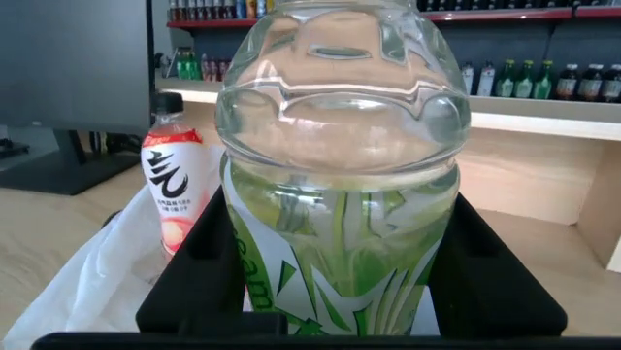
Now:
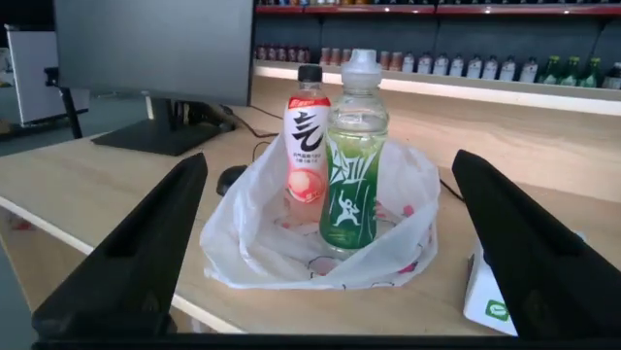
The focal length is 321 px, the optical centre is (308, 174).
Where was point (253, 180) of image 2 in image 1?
[111, 235]
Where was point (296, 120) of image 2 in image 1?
[150, 161]
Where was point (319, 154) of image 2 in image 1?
[188, 199]
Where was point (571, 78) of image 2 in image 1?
[526, 81]
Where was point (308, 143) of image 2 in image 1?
[169, 188]
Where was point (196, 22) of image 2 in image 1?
[88, 42]
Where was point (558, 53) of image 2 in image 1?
[514, 57]
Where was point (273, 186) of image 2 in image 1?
[147, 237]
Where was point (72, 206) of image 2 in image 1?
out of view
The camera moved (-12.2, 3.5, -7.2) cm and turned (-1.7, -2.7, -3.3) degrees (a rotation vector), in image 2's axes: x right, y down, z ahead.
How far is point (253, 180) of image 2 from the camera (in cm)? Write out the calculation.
In image 1: (111, 235)
Lens distortion: small
Corrected for the turn = (111, 235) rotated by (1.7, 2.7, 3.3) degrees = (129, 213)
Shift in x = 129 - 253 = -124 px
Pixels from centre = 129 - 308 = -179 px
Depth = (focal length * move right - pixels from centre * move ahead) / shift = (321 * (-12.2) - (-179) * (-7.2)) / (-124) = (-3916.2 - 1288.8) / (-124) = -5205 / (-124) = 42.0 cm
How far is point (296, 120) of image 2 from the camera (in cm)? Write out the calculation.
In image 1: (150, 161)
Lens distortion: small
Corrected for the turn = (150, 161) rotated by (1.7, 2.7, 3.3) degrees = (169, 143)
Shift in x = 169 - 296 = -127 px
Pixels from centre = 169 - 308 = -139 px
Depth = (focal length * move right - pixels from centre * move ahead) / shift = (321 * (-12.2) - (-139) * (-7.2)) / (-127) = (-3916.2 - 1000.8) / (-127) = -4917 / (-127) = 38.7 cm
